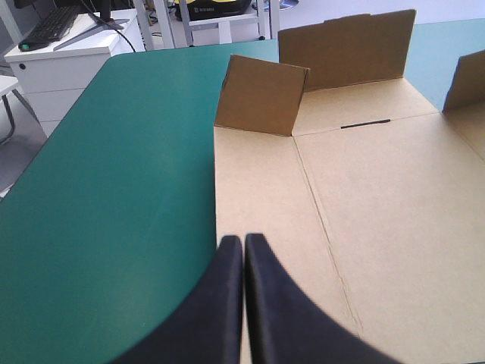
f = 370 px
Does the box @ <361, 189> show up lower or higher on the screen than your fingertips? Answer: In the photo, the box @ <361, 189> appears higher than the fingertips.
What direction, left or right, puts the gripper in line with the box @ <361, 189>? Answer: Right, that's it.
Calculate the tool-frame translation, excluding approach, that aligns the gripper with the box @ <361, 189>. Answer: It's 4.5 inches to the right and 2.9 inches down in the gripper's frame.
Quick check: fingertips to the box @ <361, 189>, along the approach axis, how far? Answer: Still 8.5 inches.
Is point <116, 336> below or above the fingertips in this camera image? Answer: In the camera image, point <116, 336> is below the fingertips.
